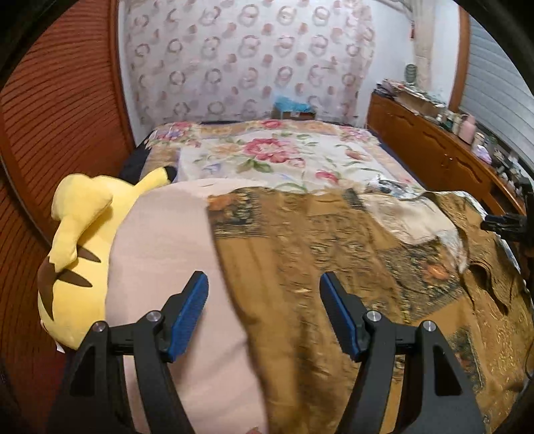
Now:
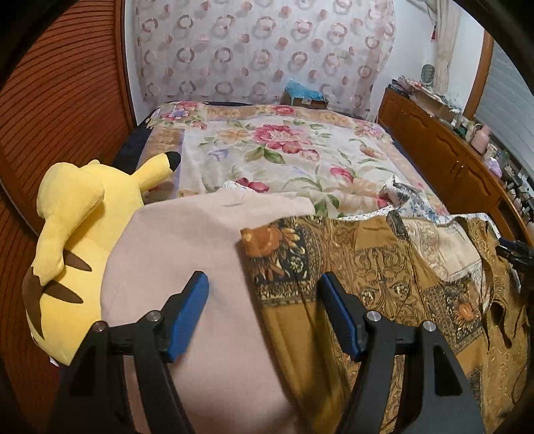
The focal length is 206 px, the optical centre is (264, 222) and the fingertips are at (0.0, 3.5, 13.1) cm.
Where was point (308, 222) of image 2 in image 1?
[258, 190]
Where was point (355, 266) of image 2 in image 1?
[307, 227]
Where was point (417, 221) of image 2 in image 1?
[374, 195]
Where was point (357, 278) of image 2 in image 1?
[308, 235]
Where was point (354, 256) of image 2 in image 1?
[306, 220]
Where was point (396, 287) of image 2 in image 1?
[350, 245]
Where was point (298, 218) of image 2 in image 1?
[251, 188]
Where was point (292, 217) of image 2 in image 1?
[245, 188]
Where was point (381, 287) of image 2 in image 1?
[334, 245]
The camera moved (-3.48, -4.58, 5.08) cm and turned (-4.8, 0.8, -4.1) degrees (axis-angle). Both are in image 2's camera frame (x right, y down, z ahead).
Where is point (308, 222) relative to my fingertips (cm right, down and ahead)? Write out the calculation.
Same point in image 1: (258, 190)
Lens distortion: small
Corrected for the turn = (258, 190) rotated by (4.8, -0.8, 4.1) degrees = (258, 172)
Parallax in x = 258 - 308 = -50 px
Pixels from centre = 258 - 264 = -6 px
Depth = (focal length * move right - pixels from centre * move ahead) / parallax = (206 * (-3.48) - (-6) * 5.08) / (-50) = (-716.88 - (-30.48)) / (-50) = -686.4 / (-50) = 13.7 cm
Right of the camera = (x - centre x) * depth / focal length = (308 - 264) * 13.7 / 206 = 2.9 cm
Down from the camera = (y - centre y) * depth / focal length = (222 - 222) * 13.7 / 206 = 0.0 cm
From the fingertips = (right, down, depth) - fingertips = (2.9, 0.0, 13.7) - (0.0, 3.5, 13.1) = (2.9, -3.5, 0.6) cm
Between the fingers? no
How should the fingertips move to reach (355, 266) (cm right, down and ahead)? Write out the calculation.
Same point in image 1: (307, 227)
Lens distortion: too large to triangulate
Estimated depth ≈ 15.4 cm
Right of the camera ≈ 7.5 cm
Down from the camera ≈ 3.7 cm
From the fingertips = (right, down, depth) - fingertips = (7.5, 3.7, 15.4) - (0.0, 3.5, 13.1) = (7.5, 0.2, 2.3) cm
Between the fingers? no
